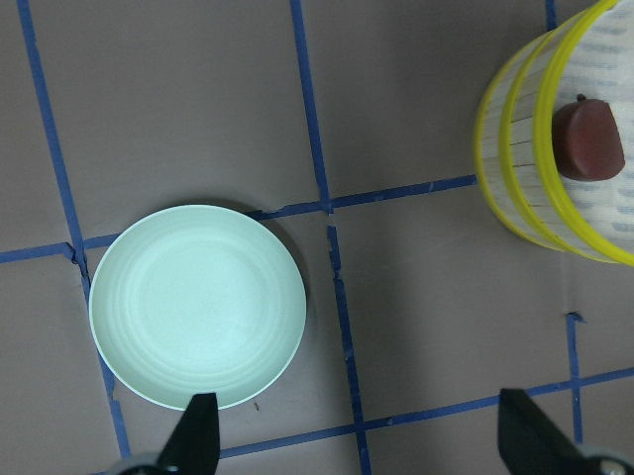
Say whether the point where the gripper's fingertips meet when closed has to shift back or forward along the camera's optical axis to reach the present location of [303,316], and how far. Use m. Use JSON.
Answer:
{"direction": "forward", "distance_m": 0.284}

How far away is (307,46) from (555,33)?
0.696 ft

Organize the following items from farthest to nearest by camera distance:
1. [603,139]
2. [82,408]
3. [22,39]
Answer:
[82,408], [22,39], [603,139]

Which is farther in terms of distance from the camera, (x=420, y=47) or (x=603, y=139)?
(x=420, y=47)

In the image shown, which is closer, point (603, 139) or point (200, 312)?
point (603, 139)

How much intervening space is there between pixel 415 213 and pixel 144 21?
31.4 cm

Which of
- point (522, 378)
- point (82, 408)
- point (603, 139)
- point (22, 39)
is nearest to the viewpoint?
point (603, 139)

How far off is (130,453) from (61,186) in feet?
0.915

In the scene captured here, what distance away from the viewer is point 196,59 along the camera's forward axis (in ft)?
1.402

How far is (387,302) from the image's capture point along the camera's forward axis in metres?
0.476

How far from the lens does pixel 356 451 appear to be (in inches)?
19.49

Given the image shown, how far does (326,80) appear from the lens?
440 millimetres

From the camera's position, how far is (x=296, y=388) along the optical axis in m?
0.480

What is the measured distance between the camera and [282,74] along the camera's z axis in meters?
0.436

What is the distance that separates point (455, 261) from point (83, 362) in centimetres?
38.9

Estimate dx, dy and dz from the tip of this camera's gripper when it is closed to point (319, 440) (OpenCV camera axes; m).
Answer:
(-0.013, 0.158, 0.330)

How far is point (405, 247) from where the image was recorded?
1.541 ft

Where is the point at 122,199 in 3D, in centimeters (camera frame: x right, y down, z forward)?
(-18.9, -3.8, 44.0)

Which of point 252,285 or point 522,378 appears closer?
point 252,285

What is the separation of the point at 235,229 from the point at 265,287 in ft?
0.217

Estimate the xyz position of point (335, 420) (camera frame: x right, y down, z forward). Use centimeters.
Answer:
(1.7, 19.2, 48.8)

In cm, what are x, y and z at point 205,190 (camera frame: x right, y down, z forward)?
(-11.1, -4.7, 44.5)

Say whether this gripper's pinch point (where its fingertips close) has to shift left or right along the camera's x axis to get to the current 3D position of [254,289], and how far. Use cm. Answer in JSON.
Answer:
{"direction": "left", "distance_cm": 7.8}

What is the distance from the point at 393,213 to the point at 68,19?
1.153 feet

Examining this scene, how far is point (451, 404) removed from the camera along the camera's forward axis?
0.498m

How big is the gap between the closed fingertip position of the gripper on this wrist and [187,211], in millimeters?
306

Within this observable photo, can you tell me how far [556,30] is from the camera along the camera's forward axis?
371 mm
